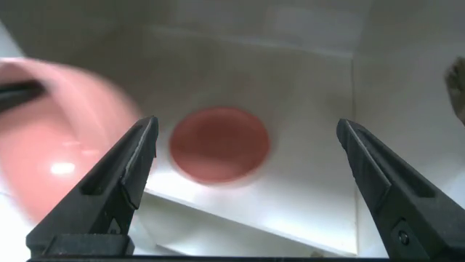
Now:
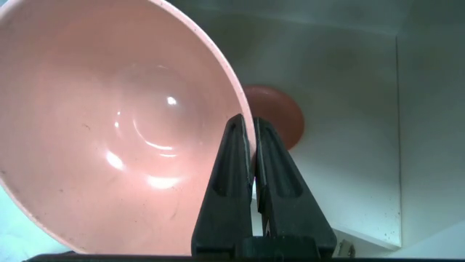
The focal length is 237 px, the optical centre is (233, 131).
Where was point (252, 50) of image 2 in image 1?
[221, 73]
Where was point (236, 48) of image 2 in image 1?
[205, 71]
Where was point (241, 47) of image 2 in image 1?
[210, 70]
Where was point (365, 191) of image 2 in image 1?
[324, 204]
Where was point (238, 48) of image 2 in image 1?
[207, 71]
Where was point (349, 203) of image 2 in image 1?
[310, 217]
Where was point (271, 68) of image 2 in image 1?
[238, 90]
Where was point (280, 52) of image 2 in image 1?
[247, 74]
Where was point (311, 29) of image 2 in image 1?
[275, 53]
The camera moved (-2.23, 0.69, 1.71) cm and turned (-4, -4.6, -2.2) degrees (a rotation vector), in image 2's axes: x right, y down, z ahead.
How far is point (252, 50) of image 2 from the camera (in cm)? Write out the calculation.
Match in image 1: (221, 73)
Lens distortion: small
Corrected for the turn = (221, 73) rotated by (4, 4.6, 2.2) degrees = (243, 55)
Disparity in x = 243 - 252 = -9 px, too small to triangulate
Estimated depth ≈ 55.3 cm
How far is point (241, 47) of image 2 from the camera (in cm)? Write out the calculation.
Match in image 1: (210, 70)
Lens distortion: small
Corrected for the turn = (210, 70) rotated by (4, 4.6, 2.2) degrees = (232, 52)
Disparity in x = 232 - 241 = -9 px, too small to triangulate
Estimated depth ≈ 56.3 cm
